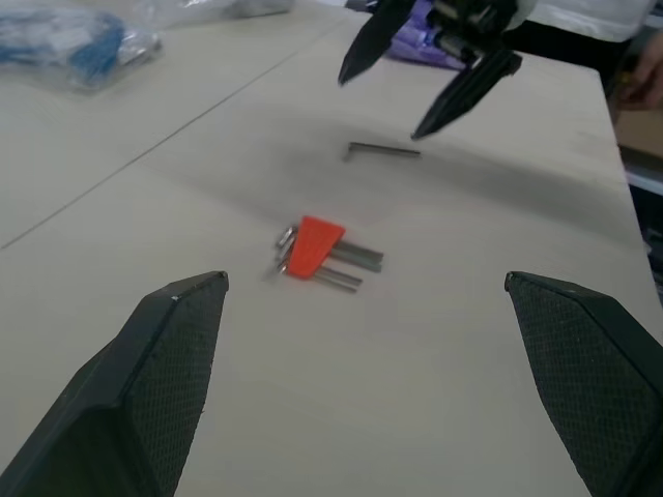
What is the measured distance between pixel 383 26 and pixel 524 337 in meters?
0.250

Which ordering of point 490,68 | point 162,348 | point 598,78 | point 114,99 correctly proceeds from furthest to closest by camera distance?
1. point 598,78
2. point 114,99
3. point 490,68
4. point 162,348

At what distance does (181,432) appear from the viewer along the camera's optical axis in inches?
2.87

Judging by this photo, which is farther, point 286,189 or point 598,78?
point 598,78

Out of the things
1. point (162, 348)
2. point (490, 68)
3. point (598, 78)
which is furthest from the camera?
point (598, 78)

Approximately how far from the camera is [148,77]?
418 mm

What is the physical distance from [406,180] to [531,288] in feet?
0.824

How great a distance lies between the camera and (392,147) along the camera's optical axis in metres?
0.367

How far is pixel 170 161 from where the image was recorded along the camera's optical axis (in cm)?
31.6

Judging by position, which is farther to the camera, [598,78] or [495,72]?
[598,78]

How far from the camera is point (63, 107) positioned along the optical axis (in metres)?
0.358

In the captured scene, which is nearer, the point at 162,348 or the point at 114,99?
the point at 162,348

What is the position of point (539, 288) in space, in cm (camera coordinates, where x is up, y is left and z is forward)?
(-0.8, -4.6, 9.0)

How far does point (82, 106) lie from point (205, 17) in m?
0.270

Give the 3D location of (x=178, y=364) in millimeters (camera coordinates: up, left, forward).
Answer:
(-20, 27, 73)

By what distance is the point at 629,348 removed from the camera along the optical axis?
0.064 metres

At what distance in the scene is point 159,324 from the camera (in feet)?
0.227

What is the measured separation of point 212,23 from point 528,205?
19.17 inches

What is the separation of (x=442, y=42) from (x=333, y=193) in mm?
128

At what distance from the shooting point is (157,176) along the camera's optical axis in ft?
0.987

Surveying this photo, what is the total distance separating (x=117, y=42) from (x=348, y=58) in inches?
10.41

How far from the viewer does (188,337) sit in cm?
7.7

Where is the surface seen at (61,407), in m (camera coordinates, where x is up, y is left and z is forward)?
(-0.022, 0.038, 0.057)
